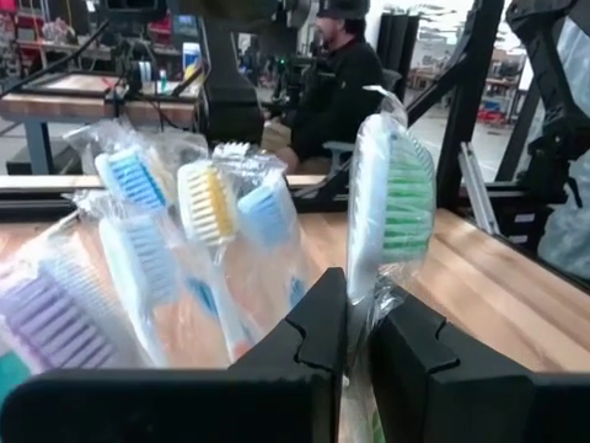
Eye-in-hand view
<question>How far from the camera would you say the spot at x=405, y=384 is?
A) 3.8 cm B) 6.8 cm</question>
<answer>B)</answer>
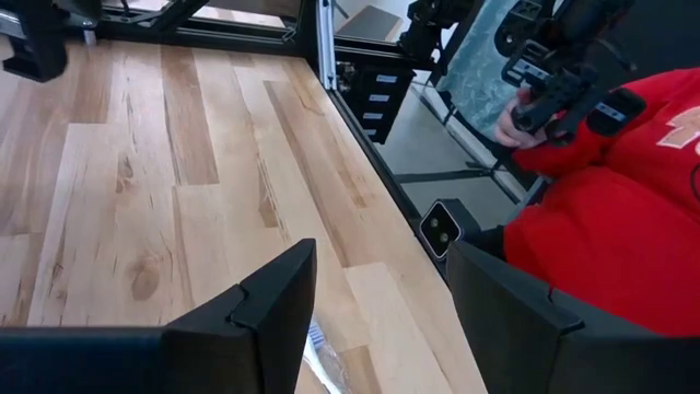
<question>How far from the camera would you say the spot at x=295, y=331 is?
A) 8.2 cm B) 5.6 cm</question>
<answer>A)</answer>
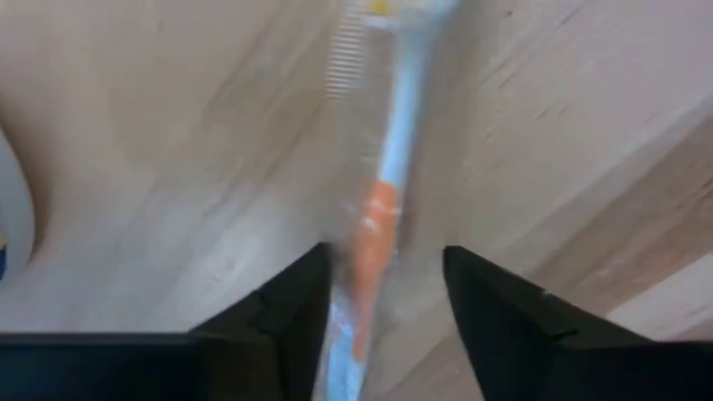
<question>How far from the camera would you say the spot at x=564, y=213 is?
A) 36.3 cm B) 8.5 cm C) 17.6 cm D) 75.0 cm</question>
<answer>B)</answer>
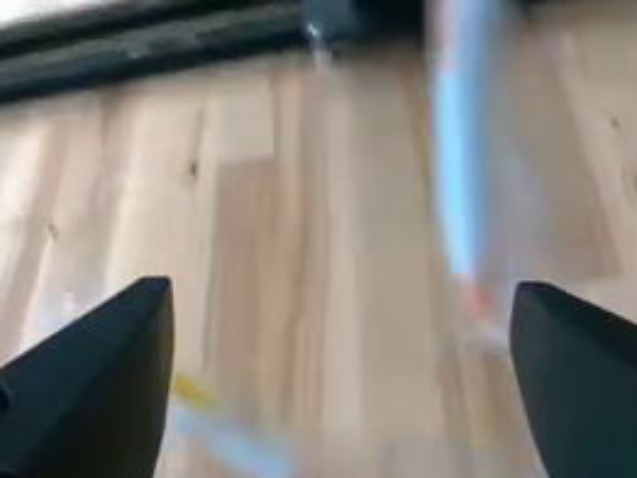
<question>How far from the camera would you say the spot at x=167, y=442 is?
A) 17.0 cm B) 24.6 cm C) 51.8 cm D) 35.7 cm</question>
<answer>D)</answer>
